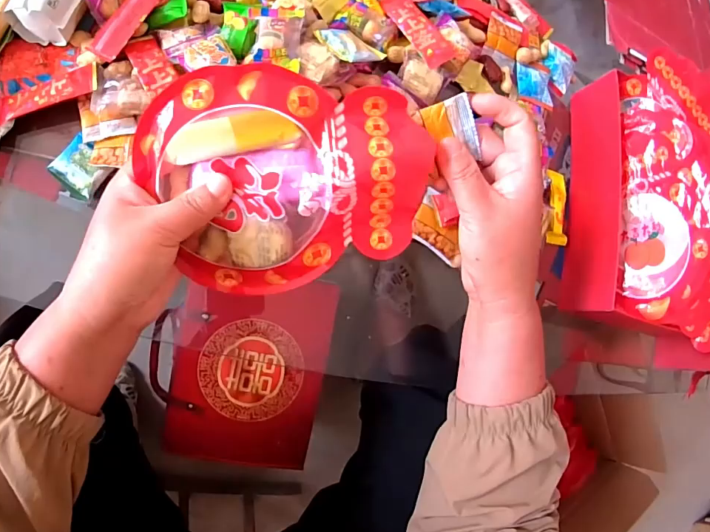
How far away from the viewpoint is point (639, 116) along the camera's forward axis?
435mm

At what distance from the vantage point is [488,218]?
28.0 centimetres

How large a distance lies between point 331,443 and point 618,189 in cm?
71.9

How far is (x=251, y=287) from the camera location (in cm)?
31.5

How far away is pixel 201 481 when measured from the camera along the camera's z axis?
2.494 ft

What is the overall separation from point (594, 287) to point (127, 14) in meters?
0.501

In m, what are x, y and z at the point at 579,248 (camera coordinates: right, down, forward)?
(0.241, -0.013, 0.447)

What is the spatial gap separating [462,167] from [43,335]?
11.03 inches

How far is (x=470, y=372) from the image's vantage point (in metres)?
0.335

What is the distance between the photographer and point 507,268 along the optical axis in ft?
0.945

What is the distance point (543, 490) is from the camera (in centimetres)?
30.7

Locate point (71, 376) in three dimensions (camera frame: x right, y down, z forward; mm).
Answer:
(-166, 72, 231)

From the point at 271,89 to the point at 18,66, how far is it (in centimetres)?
27.8

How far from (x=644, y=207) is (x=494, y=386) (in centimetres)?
28.7

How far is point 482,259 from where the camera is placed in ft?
0.946

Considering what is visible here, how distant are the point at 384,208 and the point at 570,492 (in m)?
0.837

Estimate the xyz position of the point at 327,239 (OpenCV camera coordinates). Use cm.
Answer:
(-1.8, -1.8, 30.2)

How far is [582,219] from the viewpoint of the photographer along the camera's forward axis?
1.473ft
